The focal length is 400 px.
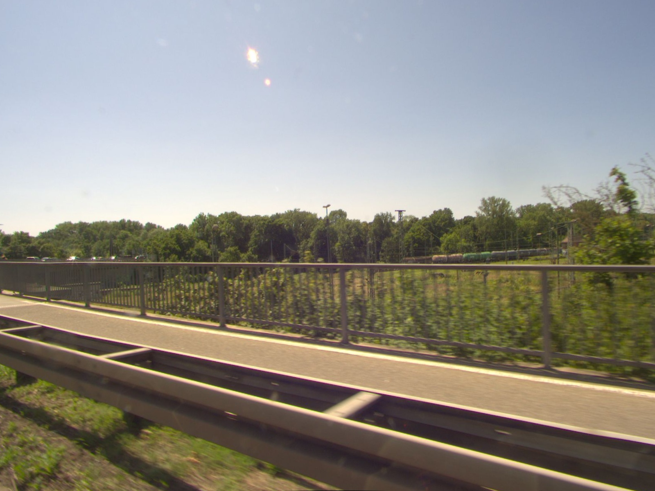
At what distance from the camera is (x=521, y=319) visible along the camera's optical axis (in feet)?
16.0

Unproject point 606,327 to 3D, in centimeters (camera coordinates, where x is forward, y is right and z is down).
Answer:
(393, 276, 79)

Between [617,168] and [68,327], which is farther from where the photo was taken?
[617,168]

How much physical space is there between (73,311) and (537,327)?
881 cm

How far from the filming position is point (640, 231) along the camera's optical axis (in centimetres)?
742

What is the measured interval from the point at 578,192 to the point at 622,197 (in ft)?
2.55

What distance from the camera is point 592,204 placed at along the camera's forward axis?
771 centimetres

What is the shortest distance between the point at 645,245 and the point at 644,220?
1890 millimetres

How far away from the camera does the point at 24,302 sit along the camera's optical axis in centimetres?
1068

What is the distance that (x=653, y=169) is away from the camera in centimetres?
818

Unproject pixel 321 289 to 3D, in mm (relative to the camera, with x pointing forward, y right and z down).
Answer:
(6415, -85, 676)

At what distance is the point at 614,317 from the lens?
4.11 meters

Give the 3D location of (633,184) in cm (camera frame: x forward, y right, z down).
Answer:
(824, 634, -121)

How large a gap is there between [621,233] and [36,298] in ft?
47.3

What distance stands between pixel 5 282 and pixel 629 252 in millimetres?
17329

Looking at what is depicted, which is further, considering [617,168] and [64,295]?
[64,295]

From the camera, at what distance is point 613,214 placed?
7.77m

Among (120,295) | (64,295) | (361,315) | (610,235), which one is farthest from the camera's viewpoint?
(64,295)

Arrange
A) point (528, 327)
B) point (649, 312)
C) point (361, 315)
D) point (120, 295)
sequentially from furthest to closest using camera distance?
point (120, 295), point (361, 315), point (528, 327), point (649, 312)

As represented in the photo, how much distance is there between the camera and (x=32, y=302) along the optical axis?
1034 cm

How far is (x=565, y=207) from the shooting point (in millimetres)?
8706

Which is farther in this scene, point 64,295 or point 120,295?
point 64,295

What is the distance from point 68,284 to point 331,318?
7556mm
